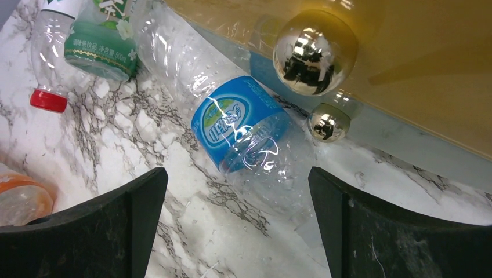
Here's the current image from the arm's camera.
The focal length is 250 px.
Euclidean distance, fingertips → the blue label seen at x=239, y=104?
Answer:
0.044 m
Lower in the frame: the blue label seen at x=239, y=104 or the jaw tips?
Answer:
the jaw tips
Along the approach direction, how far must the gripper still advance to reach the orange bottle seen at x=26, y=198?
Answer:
0.042 m
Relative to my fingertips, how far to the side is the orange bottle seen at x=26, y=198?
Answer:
left: 0.227 m
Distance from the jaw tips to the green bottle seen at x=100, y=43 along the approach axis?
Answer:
0.143 m
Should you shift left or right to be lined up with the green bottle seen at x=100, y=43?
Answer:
left
